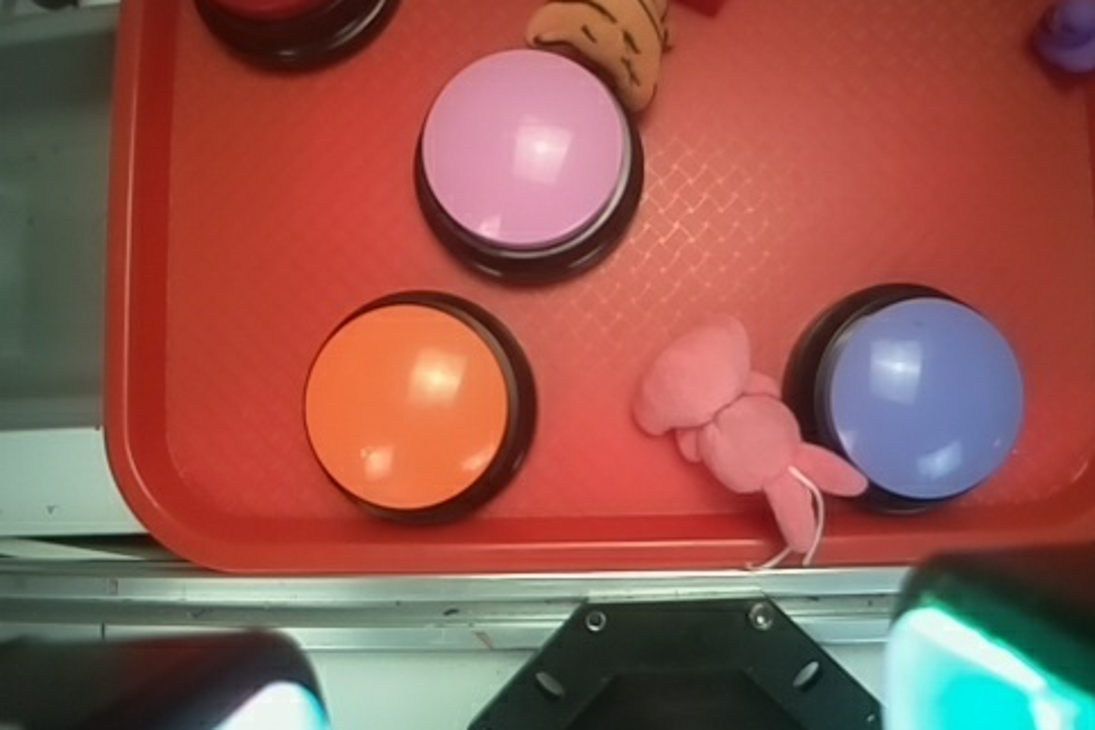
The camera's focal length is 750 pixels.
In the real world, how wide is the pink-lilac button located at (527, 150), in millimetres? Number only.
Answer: 75
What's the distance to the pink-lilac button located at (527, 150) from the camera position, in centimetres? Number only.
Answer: 26.2
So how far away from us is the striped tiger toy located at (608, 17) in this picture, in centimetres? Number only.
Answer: 26.9
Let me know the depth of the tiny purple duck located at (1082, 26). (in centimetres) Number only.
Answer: 27.8
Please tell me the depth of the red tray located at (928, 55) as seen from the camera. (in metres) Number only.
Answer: 0.301
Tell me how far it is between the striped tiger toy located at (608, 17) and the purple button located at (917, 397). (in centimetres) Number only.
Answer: 17.7
